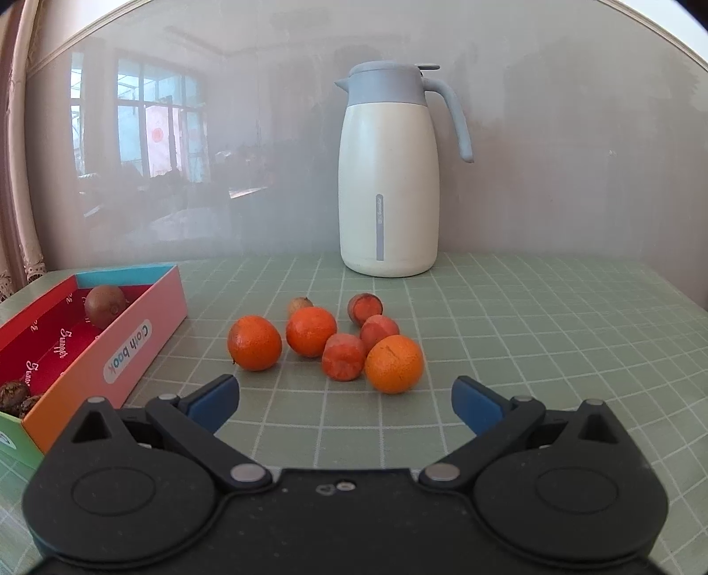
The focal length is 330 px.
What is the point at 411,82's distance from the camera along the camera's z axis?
1.038 ft

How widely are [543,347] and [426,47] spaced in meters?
0.446

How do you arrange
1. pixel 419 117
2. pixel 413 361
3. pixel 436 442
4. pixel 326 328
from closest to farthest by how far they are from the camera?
pixel 436 442
pixel 413 361
pixel 326 328
pixel 419 117

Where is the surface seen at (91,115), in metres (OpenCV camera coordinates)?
(-0.516, -0.377, 0.437)

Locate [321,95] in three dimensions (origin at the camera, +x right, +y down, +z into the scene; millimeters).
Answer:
(-37, -310, 427)

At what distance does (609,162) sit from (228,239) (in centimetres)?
69.7

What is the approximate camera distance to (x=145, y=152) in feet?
1.555

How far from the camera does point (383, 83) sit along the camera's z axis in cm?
31.6

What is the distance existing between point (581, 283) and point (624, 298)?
0.068 m

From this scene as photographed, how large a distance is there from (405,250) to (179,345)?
0.880 ft

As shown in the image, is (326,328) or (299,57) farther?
(299,57)

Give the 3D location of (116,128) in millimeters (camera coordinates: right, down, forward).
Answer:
(-439, -331, 452)

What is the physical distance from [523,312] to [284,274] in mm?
295

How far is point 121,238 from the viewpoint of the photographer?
54.3 centimetres

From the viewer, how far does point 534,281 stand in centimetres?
37.7

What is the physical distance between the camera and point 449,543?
3.9cm

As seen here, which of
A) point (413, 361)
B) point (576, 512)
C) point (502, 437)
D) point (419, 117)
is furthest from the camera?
point (419, 117)

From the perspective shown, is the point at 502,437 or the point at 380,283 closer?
the point at 502,437

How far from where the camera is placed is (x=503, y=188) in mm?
459

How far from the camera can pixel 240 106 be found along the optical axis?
439mm

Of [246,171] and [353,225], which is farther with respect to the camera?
[246,171]

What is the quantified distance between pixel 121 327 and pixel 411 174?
0.327m

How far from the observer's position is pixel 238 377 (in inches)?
9.43
